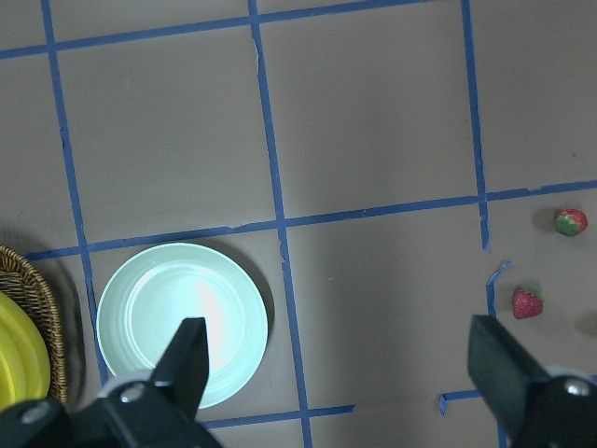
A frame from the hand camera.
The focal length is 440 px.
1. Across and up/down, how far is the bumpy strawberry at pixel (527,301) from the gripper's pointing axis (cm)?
right: 23.4, down: 11.9
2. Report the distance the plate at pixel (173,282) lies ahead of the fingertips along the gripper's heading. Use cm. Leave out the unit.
34.0
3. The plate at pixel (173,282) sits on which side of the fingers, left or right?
left
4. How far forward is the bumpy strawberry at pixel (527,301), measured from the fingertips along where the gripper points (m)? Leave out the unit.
0.325
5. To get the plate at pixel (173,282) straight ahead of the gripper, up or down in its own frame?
down
